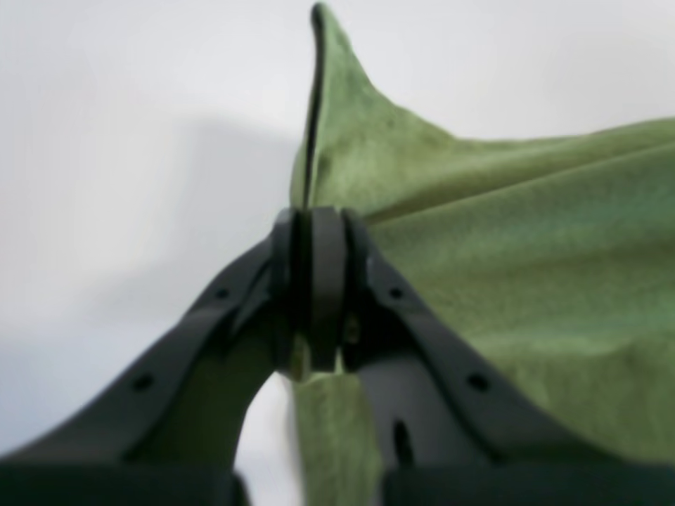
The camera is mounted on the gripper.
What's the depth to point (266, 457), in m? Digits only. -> 0.164
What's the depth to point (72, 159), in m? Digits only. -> 0.216
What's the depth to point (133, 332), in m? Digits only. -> 0.191
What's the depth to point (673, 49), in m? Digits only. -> 0.177
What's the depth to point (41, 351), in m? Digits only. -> 0.195
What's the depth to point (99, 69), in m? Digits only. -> 0.226
